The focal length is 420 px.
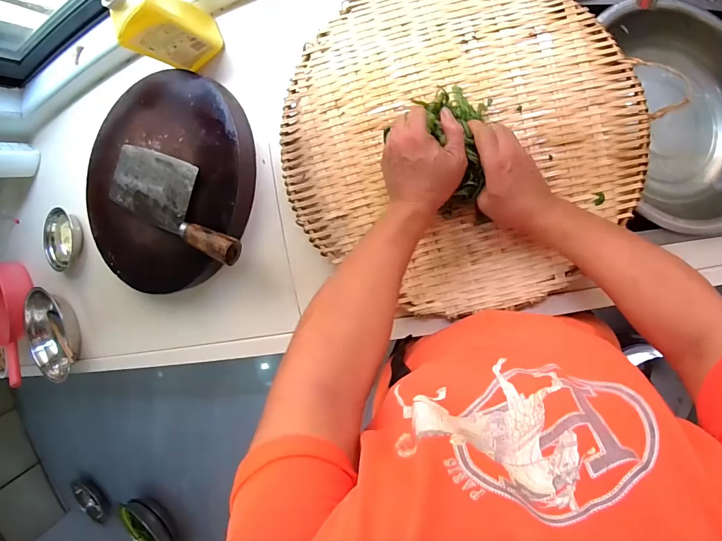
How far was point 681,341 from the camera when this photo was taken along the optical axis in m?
0.288

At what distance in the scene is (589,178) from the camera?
0.486m

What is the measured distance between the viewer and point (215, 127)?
0.577 m

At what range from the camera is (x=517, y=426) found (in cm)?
26.6

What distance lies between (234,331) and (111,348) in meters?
0.319

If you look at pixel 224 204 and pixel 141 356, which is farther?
pixel 141 356

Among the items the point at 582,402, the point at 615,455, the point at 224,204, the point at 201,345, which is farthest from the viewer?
the point at 201,345

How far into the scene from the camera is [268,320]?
0.634 meters

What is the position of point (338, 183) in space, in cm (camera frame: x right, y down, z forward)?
(-3.4, -12.2, 58.2)

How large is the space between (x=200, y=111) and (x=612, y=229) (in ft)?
1.901

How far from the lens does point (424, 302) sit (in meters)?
0.554

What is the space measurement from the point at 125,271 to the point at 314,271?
13.75 inches

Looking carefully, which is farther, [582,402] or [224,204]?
[224,204]

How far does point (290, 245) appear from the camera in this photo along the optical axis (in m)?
0.624

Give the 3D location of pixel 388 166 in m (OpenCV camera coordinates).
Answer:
(0.030, -0.122, 0.486)

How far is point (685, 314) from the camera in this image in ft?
0.921

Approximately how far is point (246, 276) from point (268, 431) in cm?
36.0

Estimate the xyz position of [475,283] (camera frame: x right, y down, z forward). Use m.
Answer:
(0.151, 0.016, 0.541)

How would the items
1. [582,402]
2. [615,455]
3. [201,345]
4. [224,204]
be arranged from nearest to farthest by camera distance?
[615,455]
[582,402]
[224,204]
[201,345]

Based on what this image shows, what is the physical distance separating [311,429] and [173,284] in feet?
1.356

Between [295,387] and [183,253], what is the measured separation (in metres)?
0.367

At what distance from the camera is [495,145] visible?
17.43 inches

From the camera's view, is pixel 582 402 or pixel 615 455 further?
pixel 582 402
